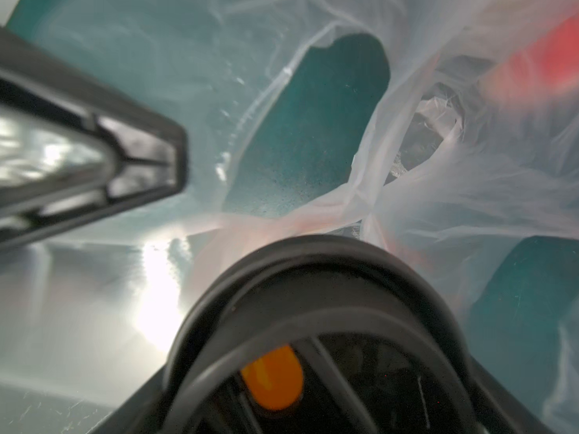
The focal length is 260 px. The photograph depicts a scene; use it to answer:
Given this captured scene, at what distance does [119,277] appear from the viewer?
0.379 meters

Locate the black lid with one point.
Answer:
(318, 284)

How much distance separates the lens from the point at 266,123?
12.58 inches

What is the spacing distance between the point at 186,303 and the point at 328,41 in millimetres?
346

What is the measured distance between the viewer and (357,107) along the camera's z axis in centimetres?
29.1

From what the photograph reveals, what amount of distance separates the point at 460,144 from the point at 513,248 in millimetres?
115

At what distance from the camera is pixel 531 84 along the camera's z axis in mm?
244

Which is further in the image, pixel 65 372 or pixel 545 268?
pixel 65 372

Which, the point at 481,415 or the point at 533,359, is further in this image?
the point at 533,359

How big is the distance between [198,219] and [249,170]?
90 mm

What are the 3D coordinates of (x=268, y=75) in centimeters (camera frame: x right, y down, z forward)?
(-2.4, -15.9, 31.6)

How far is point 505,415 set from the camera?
2.27 inches

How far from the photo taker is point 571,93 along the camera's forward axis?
234mm

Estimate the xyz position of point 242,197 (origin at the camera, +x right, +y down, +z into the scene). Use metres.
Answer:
(-0.056, -0.024, 0.332)

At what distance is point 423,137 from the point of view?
0.905 feet

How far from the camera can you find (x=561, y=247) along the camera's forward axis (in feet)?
0.806

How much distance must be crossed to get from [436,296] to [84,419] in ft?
1.708

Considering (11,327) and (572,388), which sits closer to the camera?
(572,388)
